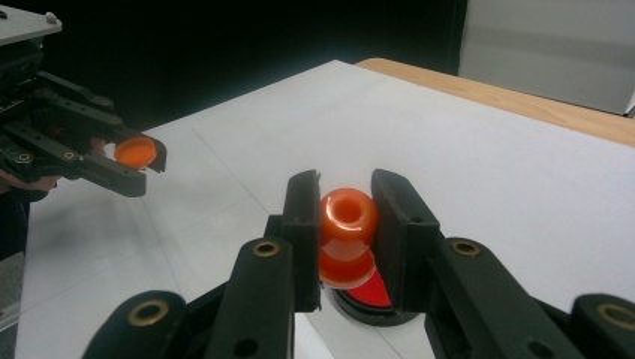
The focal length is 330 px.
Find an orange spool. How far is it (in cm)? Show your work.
Pixel: (349, 213)
Edges: (347, 288), (350, 189)
Apparent size = sqrt((350 - 347)**2 + (288 - 189)**2) = 99 px
Real size ~ 2.9 cm
Depth = focal length * real size / apparent size = 330 * 2.9 / 99 = 9.7 cm
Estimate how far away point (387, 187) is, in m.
0.090
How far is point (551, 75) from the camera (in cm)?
140.7
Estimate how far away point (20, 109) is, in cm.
21.7
